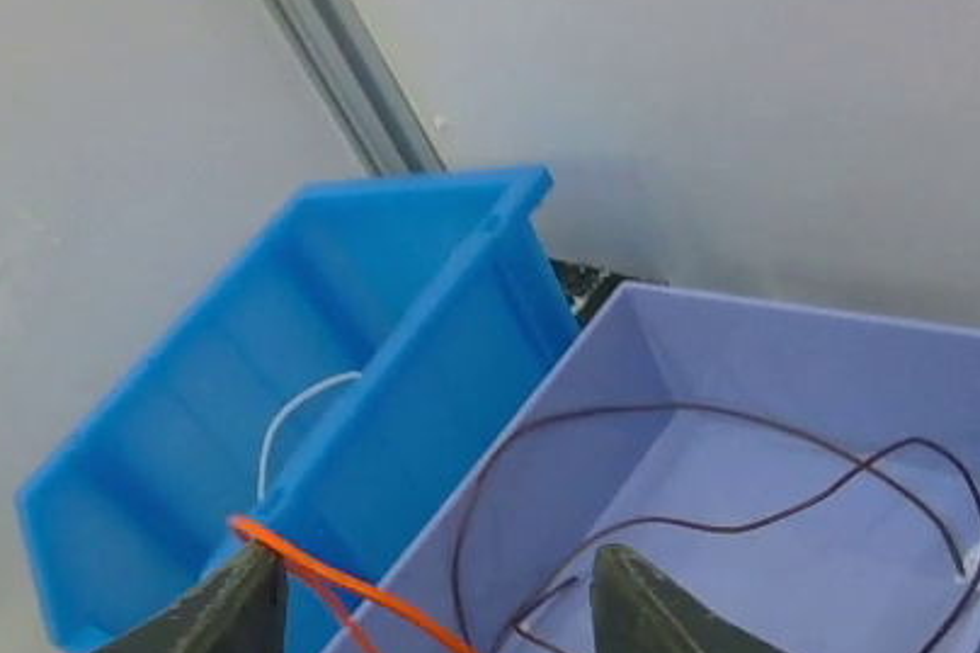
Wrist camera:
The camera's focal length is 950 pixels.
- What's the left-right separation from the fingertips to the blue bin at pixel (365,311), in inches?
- 1.6 inches left
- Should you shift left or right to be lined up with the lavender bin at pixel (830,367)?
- Right
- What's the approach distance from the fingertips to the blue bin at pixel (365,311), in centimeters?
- Roughly 28.6 centimeters
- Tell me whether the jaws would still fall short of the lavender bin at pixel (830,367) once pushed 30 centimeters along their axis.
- Nope
